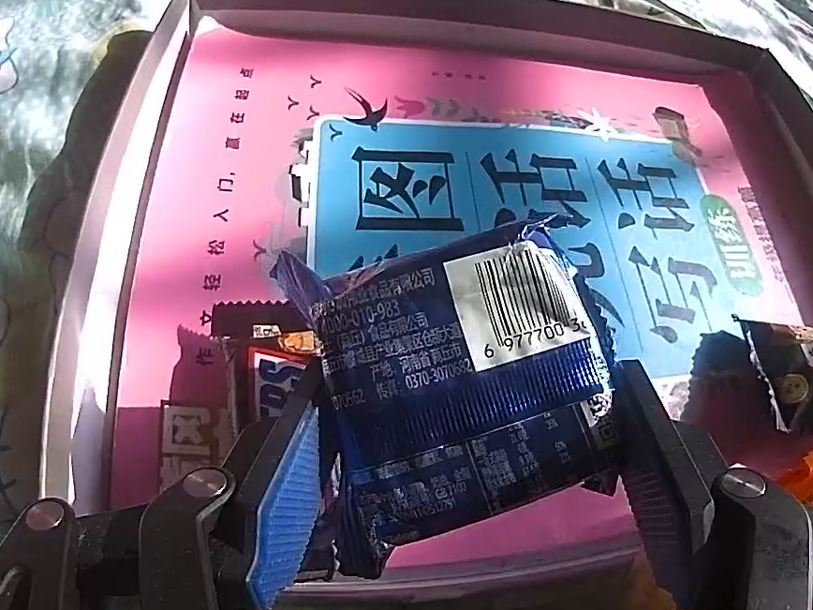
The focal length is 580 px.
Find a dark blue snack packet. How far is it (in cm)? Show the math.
Pixel: (469, 367)
Edge pixels: (330, 415), (606, 353)
Size in pixels = sqrt((606 - 330)^2 + (415 - 353)^2) = 283 px
True size ≈ 5.3 cm
Depth = focal length * true size / size in pixels = 580 * 5.3 / 283 = 10.9 cm
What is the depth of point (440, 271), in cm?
10.9
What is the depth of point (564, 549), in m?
0.145
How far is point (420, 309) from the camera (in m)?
0.106
